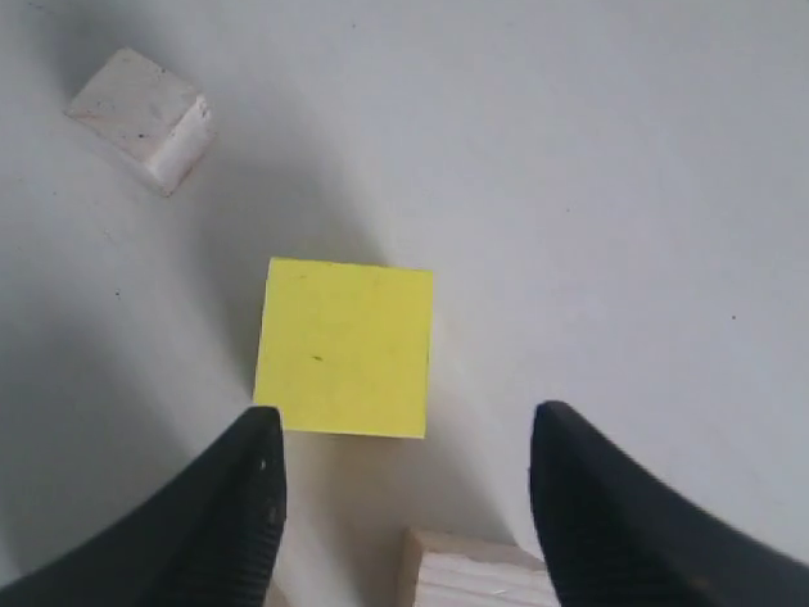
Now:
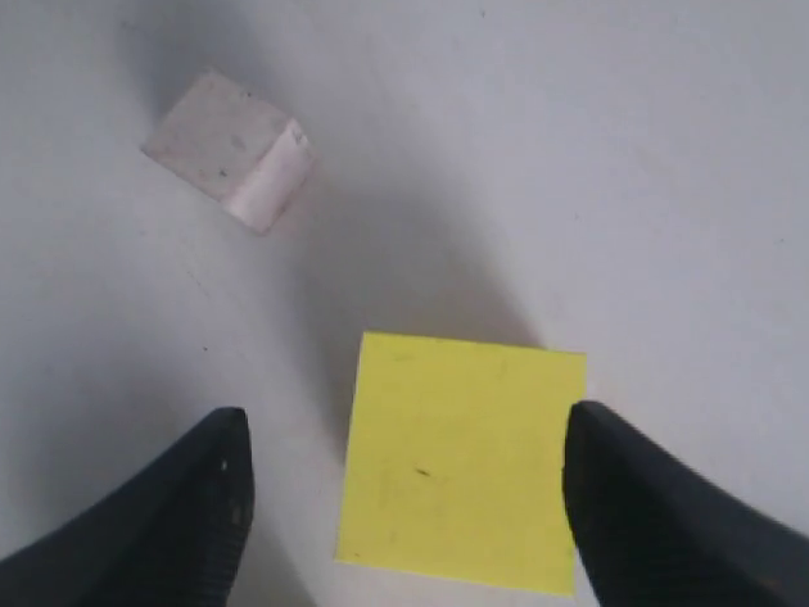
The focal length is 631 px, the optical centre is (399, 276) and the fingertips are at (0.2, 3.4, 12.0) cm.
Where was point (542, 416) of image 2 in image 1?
[404, 317]
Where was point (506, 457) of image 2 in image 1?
[379, 345]
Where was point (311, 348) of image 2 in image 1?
[212, 291]
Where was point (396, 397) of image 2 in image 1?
[297, 304]
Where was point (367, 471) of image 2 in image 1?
[276, 358]
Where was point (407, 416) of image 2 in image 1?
[306, 318]
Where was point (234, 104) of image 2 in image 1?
[150, 77]
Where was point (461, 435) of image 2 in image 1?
[346, 330]
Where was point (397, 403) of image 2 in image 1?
[298, 309]
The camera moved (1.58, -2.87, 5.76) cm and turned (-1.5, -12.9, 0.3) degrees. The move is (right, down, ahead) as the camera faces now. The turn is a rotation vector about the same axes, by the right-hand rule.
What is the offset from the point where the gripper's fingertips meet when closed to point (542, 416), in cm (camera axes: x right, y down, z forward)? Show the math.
Match in image 1: (404, 317)
Lens distortion: small
Without the rotation = (404, 317) rotated by (1.5, 12.9, -0.3) degrees = (549, 301)
Shift in y = 301 - 416 = -115 px
Pixels from centre = 301 - 276 = 25 px
Depth = (focal length · move down - pixels from centre · move ahead) / shift = (631 · (-2.87) - 25 · 5.76) / (-115) = (-1810.97 - 144) / (-115) = -1954.97 / (-115) = 17.0 cm
Right of the camera = (x - centre x) · depth / focal length = (542 - 399) · 17.0 / 631 = 3.9 cm
Down from the camera = (y - centre y) · depth / focal length = (416 - 276) · 17.0 / 631 = 3.8 cm
From the fingertips = (right, down, depth) - fingertips = (3.9, 3.8, 17.0) - (0.2, 3.4, 12.0) = (3.7, 0.4, 5.0) cm
Is that point where the fingertips would close? no
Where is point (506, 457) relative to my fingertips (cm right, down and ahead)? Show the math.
Match in image 1: (379, 345)
Lens distortion: small
Without the rotation = (379, 345) rotated by (1.5, 12.9, -0.3) degrees = (523, 329)
Shift in y = 329 - 457 = -128 px
Pixels from centre = 329 - 276 = 53 px
Depth = (focal length · move down - pixels from centre · move ahead) / shift = (631 · (-2.87) - 53 · 5.76) / (-128) = (-1810.97 - 305.28) / (-128) = -2116.25 / (-128) = 16.5 cm
Right of the camera = (x - centre x) · depth / focal length = (506 - 399) · 16.5 / 631 = 2.8 cm
Down from the camera = (y - centre y) · depth / focal length = (457 - 276) · 16.5 / 631 = 4.7 cm
From the fingertips = (right, down, depth) - fingertips = (2.8, 4.7, 16.5) - (0.2, 3.4, 12.0) = (2.6, 1.3, 4.5) cm
Is that point where the fingertips would close? no
